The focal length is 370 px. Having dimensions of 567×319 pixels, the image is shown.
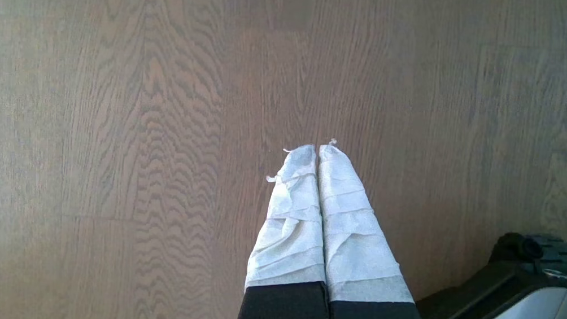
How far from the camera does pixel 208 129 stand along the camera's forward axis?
1.930 feet

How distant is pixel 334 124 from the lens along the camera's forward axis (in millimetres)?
584

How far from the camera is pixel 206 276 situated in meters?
0.60

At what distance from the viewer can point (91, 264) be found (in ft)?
1.97

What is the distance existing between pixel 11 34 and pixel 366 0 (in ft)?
1.87

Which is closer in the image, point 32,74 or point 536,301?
point 536,301

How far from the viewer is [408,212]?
58.7 centimetres

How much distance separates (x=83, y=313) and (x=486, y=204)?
69.2 centimetres

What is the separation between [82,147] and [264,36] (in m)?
0.35

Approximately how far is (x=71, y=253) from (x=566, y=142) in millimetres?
822

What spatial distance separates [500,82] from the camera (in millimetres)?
576

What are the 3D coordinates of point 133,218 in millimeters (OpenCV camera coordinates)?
(-248, 98, 596)

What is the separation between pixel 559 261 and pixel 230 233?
435mm

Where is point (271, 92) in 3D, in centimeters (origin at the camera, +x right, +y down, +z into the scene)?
(-2.0, -10.6, 58.4)

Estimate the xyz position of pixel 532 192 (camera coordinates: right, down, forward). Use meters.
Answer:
(0.394, 0.052, 0.581)

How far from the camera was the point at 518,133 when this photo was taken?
22.77 inches

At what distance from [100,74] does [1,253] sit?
0.35 metres

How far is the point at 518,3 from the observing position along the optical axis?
57.0 cm

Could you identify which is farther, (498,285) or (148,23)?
(148,23)

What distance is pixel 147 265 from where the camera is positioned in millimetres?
599

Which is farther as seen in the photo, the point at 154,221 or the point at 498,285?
the point at 154,221
